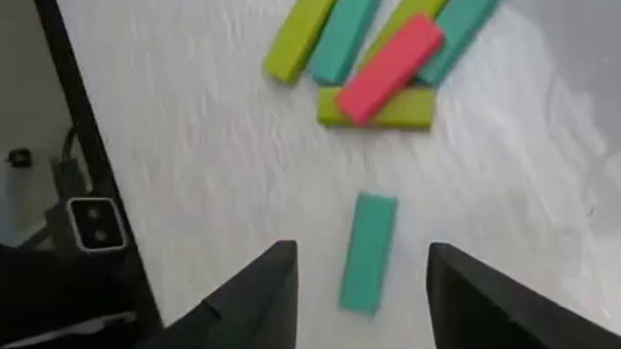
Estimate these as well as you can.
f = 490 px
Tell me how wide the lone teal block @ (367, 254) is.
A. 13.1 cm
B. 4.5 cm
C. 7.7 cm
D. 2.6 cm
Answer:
D
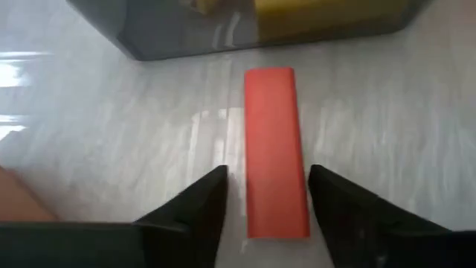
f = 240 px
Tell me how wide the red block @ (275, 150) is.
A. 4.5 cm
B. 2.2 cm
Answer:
B
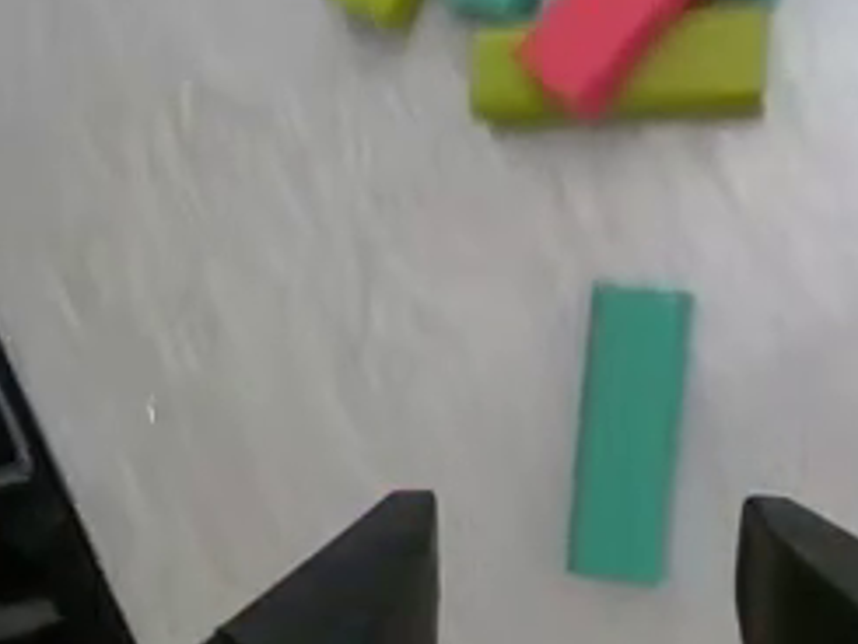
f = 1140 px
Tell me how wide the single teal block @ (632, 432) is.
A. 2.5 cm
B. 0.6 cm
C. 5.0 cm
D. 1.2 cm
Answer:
A
